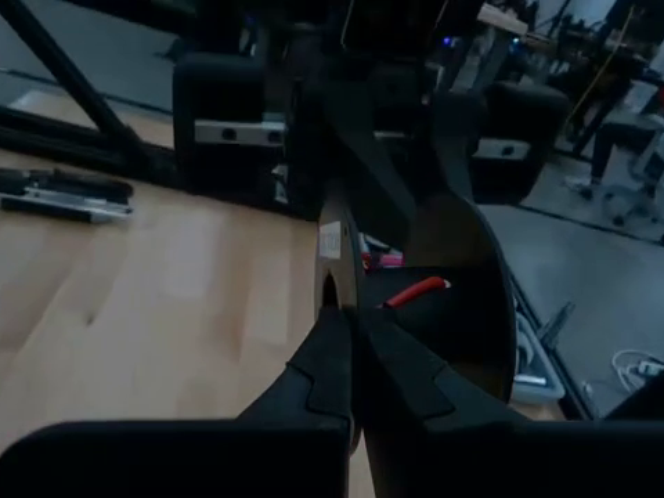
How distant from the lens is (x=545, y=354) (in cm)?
50.4

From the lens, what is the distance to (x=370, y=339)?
0.085 meters

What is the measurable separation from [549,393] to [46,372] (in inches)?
18.13

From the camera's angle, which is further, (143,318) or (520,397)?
(520,397)

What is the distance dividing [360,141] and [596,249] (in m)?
3.092

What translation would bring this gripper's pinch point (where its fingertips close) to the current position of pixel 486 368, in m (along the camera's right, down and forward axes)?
(0.035, 0.012, 0.008)

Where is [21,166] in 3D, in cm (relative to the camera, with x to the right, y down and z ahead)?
(-36.8, -9.7, 50.9)

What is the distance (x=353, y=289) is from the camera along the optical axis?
0.105 meters

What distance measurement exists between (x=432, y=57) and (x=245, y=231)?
1.188 ft

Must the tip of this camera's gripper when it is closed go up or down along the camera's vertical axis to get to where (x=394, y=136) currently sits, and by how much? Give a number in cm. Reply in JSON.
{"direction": "up", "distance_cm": 7.4}

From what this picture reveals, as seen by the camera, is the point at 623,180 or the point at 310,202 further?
the point at 623,180

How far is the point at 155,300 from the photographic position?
42.0 centimetres

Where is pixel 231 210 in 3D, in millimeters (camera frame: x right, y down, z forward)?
(-130, -49, 575)

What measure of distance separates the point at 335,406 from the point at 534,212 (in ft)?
10.550

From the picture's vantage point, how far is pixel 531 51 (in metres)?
3.842

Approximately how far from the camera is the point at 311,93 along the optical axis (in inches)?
7.74

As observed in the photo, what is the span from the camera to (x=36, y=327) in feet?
1.171

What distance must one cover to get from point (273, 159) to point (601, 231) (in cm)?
338.6

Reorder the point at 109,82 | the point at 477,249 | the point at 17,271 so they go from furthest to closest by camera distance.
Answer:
the point at 109,82 → the point at 17,271 → the point at 477,249

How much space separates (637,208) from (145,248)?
3800 millimetres

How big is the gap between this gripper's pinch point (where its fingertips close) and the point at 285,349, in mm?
327

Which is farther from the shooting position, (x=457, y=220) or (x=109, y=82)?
(x=109, y=82)

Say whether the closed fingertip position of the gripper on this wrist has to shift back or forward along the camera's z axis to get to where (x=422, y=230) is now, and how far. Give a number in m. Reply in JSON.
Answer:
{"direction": "forward", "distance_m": 0.047}

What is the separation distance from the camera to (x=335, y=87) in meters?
0.201

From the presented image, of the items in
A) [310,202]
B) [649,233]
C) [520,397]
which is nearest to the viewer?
[310,202]

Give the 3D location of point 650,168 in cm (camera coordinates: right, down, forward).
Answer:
(223.0, -56.7, 323.6)

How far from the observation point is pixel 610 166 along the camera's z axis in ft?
11.228
